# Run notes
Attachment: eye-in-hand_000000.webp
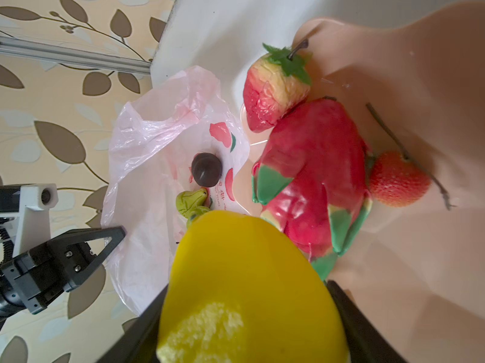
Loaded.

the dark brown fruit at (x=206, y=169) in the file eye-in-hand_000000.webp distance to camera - 383 mm.
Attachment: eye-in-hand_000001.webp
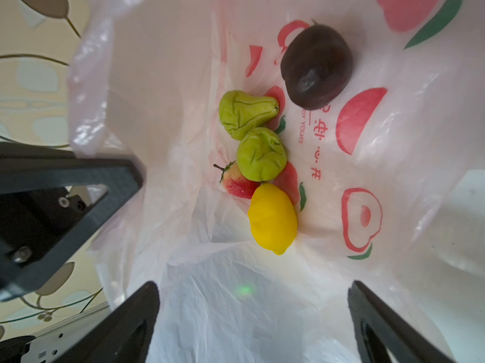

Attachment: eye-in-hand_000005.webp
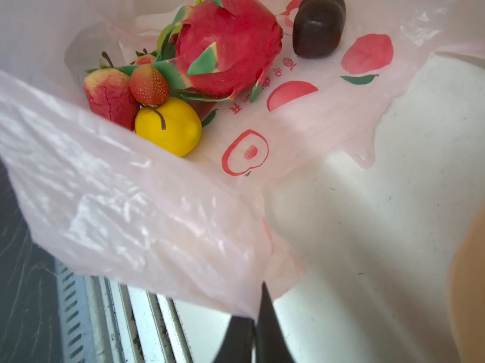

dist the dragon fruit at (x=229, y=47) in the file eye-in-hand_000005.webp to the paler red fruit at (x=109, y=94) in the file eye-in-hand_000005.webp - 123 mm.
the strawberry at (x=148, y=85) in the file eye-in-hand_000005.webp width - 34 mm.
